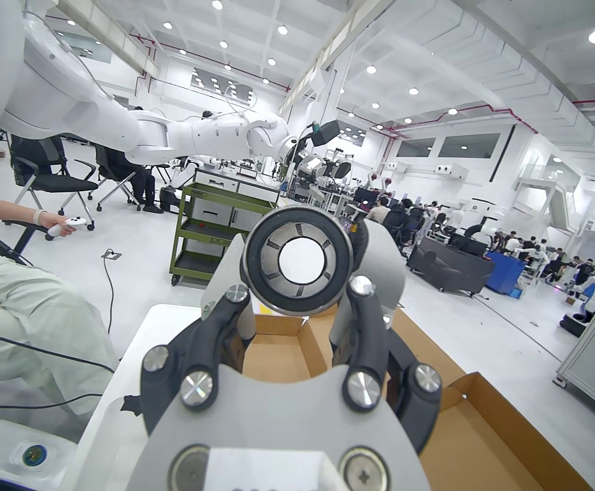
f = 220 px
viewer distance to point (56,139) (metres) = 1.655
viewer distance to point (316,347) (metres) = 0.565
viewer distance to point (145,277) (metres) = 1.552
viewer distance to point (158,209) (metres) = 2.695
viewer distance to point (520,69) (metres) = 3.043
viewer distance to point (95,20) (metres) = 4.252
